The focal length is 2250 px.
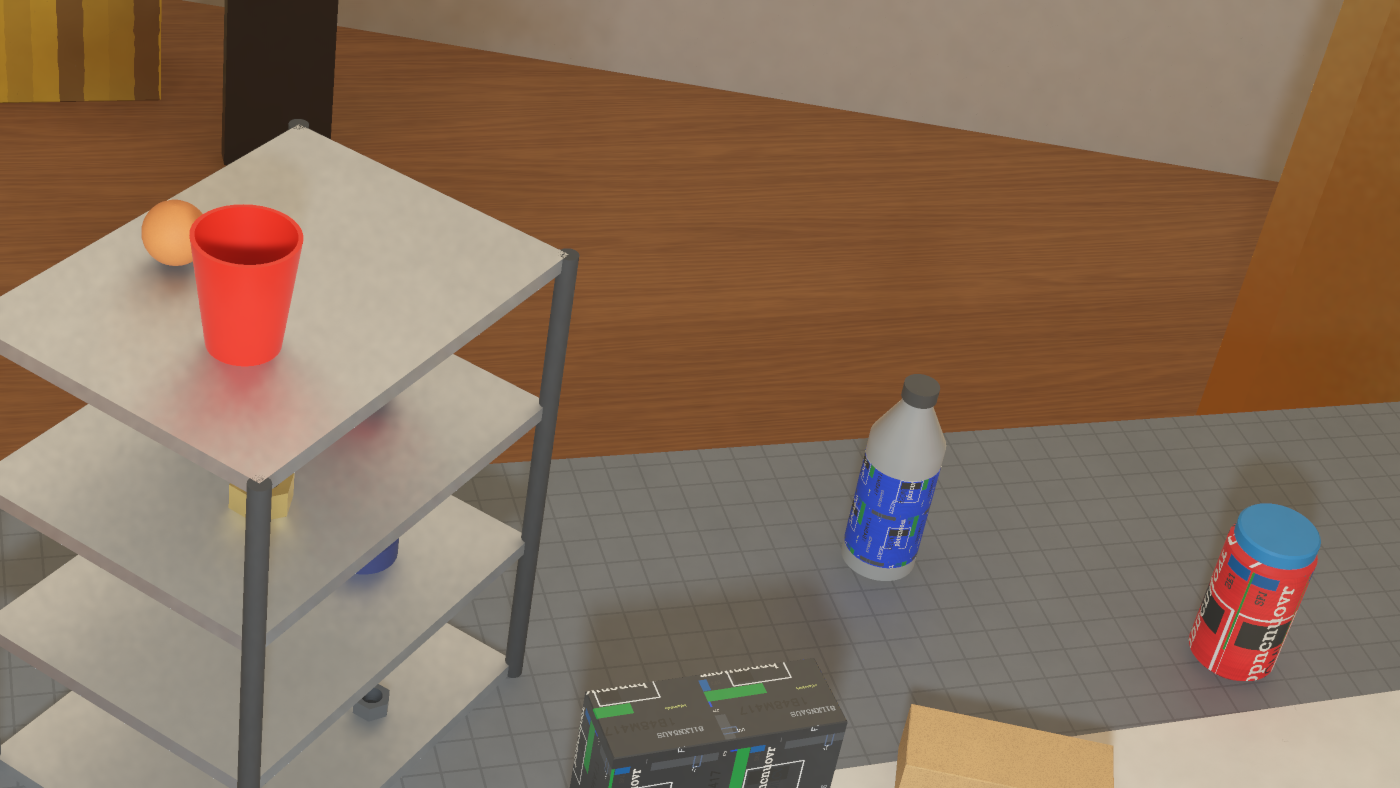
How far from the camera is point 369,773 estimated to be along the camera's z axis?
1665 mm

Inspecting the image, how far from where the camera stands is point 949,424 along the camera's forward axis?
3.48 m

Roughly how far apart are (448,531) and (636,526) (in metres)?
0.29

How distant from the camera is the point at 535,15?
4.13 metres

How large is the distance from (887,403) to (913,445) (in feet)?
5.41

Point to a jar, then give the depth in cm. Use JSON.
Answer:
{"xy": [1255, 592], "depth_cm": 183.7}

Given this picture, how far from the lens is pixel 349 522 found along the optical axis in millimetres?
1490

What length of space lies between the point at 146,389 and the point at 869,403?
221.0cm

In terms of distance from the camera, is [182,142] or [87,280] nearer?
[87,280]

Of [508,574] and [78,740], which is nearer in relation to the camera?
[78,740]

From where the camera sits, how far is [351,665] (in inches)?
61.73

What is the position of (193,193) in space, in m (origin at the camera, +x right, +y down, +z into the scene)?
(-0.345, -0.136, 1.535)

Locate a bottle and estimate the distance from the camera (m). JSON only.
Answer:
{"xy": [896, 485], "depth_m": 1.872}

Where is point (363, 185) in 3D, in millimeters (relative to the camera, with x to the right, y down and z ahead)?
(-235, -145, 1573)

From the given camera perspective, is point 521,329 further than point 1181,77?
No

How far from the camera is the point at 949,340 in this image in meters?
3.66

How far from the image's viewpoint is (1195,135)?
4.18 metres

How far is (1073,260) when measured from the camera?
153.64 inches

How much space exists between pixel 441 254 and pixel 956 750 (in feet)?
1.82
